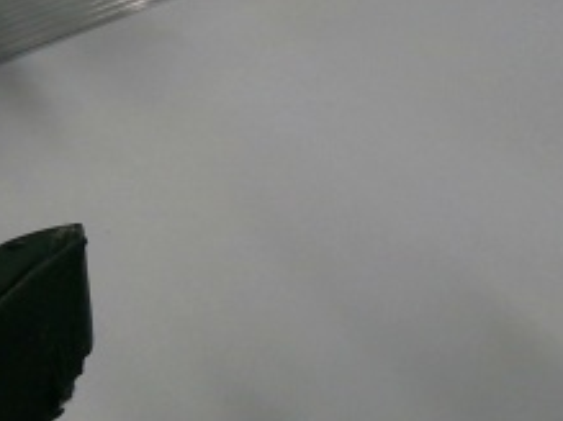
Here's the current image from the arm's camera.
<question>Range to the spot at pixel (404, 299)?
A) 14.3 centimeters
B) 20.4 centimeters</question>
<answer>B</answer>
<question>Which object lies further away from the lens, the spot at pixel (263, 342) or the spot at pixel (132, 109)?
A) the spot at pixel (132, 109)
B) the spot at pixel (263, 342)</question>
<answer>A</answer>
<question>From the camera's point of view, which is nearer: the spot at pixel (407, 80) or the spot at pixel (407, 160)?
A) the spot at pixel (407, 160)
B) the spot at pixel (407, 80)</question>
<answer>A</answer>
<question>Please determine how far apart the spot at pixel (407, 80) and the spot at pixel (404, 299) are.
A) 13.8 centimeters
B) 2.7 centimeters
C) 8.0 centimeters
D) 4.6 centimeters</question>
<answer>A</answer>
<question>does the spot at pixel (407, 188) exceed 10 centimeters in distance from the camera
A) No
B) Yes</question>
<answer>B</answer>
<question>Could you estimate how far the spot at pixel (111, 42) is from the camera?
A) 18.5 centimeters
B) 34.3 centimeters</question>
<answer>B</answer>
